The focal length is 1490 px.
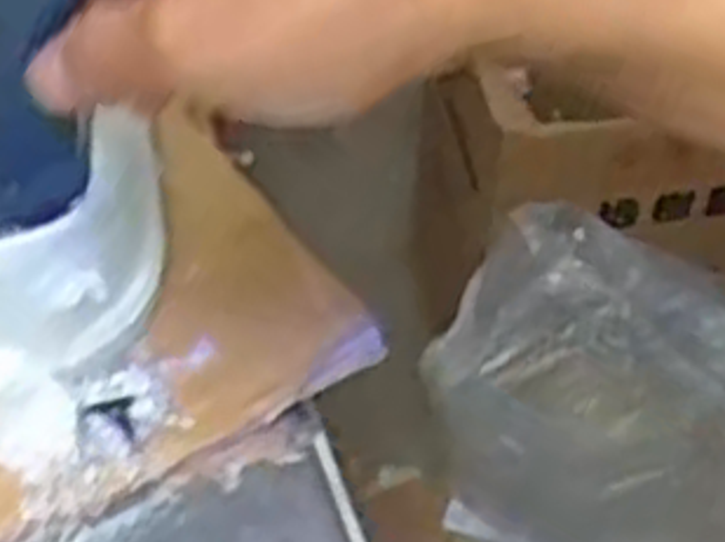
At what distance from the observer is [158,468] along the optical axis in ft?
1.438

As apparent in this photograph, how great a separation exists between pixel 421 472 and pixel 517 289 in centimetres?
34.7

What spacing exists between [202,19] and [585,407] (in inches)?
28.63

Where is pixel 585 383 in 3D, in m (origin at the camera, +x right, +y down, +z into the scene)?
(0.151, 0.076, 1.011)

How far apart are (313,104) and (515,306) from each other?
27.08 inches

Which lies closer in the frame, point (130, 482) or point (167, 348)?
point (130, 482)

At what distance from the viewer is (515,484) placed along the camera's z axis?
1.042 metres

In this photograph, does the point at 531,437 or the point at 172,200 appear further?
the point at 531,437

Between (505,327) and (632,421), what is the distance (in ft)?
0.346

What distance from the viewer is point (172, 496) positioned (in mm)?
439

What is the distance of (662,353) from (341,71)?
704 millimetres

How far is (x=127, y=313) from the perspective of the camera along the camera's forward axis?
463 millimetres

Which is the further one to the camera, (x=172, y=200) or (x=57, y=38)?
(x=172, y=200)

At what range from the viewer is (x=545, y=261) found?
1.021m

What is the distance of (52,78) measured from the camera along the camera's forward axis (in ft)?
1.207

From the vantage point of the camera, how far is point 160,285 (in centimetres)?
48.3

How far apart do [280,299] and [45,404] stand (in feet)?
0.280

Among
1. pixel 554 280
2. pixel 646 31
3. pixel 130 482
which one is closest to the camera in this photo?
pixel 646 31

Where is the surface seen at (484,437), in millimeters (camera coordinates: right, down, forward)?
(84, 115, 1035)

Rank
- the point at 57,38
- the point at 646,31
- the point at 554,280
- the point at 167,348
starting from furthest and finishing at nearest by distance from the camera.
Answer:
the point at 554,280 → the point at 167,348 → the point at 57,38 → the point at 646,31

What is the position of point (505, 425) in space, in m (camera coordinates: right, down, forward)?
(0.099, 0.106, 1.031)

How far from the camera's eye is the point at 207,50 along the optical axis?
331 mm

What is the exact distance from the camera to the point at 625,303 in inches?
39.46
